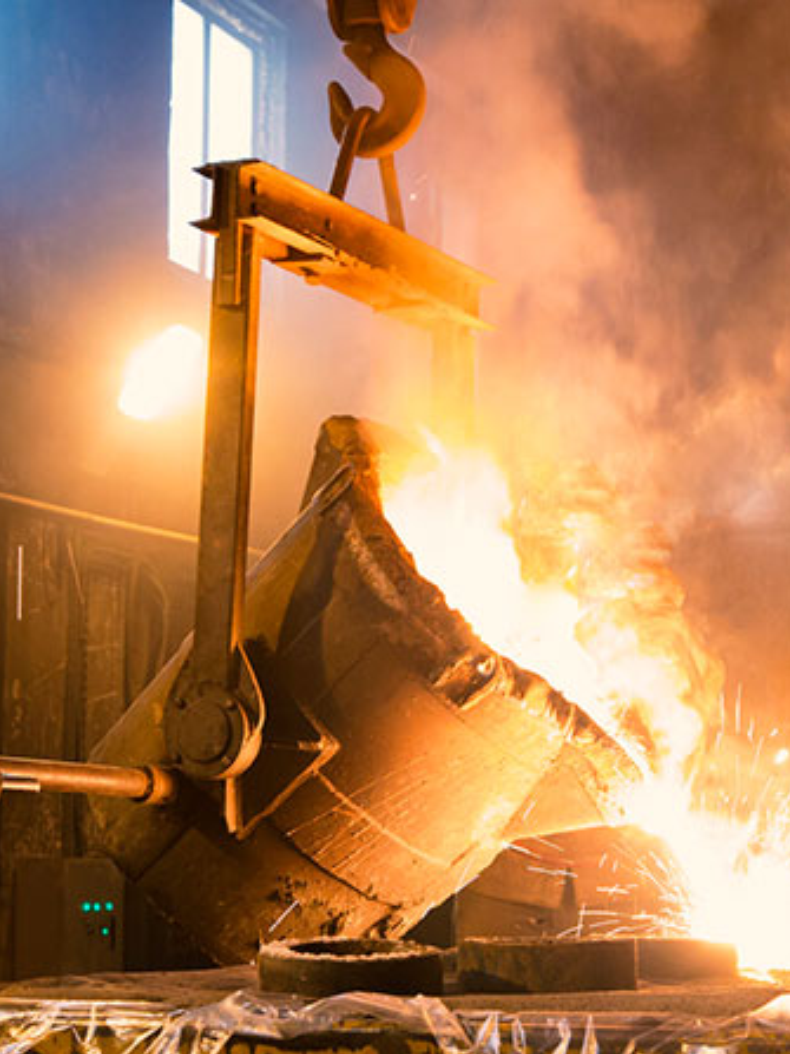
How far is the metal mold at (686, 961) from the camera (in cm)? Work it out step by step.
Edge pixels: (636, 962), (737, 958)
Actual size: about 22.9 cm
Size in the image = sqrt((737 - 636)^2 + (962 - 958)^2) = 101 px
Focal length: about 1590 px
Distance from the camera = focal length * actual size / size in the image = 1590 * 22.9 / 101 = 360.5 cm
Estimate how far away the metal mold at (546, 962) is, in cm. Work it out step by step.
Edge pixels: (457, 967), (637, 964)
Actual size: about 35.5 cm
Size in the image = sqrt((637 - 457)^2 + (967 - 964)^2) = 180 px
Distance from the camera = focal length * actual size / size in the image = 1590 * 35.5 / 180 = 313.6 cm
